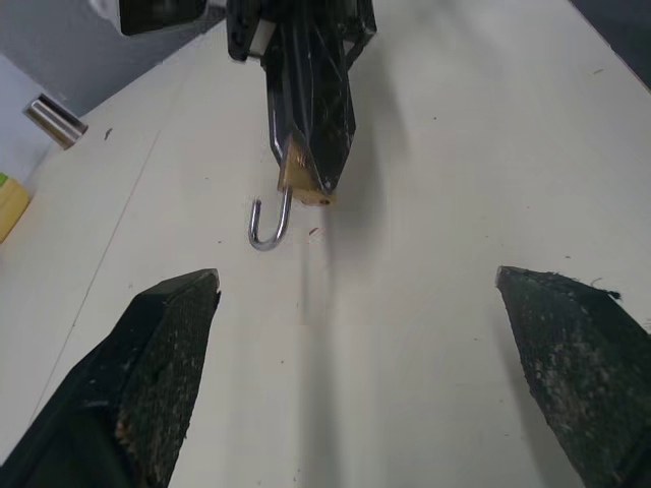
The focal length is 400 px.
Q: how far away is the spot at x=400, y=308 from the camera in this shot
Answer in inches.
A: 6.7
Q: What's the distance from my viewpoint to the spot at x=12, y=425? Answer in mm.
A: 281
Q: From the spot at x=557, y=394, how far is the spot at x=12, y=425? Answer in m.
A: 0.351
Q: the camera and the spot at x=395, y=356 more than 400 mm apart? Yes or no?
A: No.
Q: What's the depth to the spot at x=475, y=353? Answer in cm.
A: 14.3
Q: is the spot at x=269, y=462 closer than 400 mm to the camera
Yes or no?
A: Yes.
